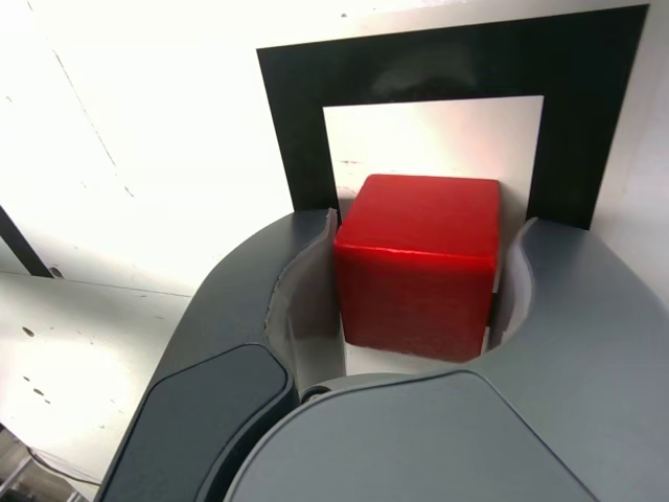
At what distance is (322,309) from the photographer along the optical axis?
0.357 ft

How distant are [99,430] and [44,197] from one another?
29.8 centimetres

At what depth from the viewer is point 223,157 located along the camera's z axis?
5.86 inches

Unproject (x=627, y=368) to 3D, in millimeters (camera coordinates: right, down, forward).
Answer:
(45, 18, 61)

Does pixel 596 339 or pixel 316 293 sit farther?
pixel 316 293

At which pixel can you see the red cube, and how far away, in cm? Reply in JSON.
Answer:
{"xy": [418, 263], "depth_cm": 9.9}

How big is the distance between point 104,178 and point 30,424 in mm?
441

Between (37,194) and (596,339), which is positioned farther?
(37,194)

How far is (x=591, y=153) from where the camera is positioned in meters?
0.110

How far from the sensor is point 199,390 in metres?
0.068

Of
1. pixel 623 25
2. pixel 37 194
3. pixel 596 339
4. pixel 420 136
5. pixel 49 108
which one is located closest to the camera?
pixel 596 339

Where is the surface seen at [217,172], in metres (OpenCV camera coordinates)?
(-0.043, -0.030, 0.154)

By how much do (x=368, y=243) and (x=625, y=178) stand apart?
0.074 metres

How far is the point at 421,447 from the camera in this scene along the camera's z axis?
0.053m

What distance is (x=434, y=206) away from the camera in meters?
0.113

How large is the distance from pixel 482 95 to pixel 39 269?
0.256m

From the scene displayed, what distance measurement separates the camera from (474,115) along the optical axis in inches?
4.46

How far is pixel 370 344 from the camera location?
121mm
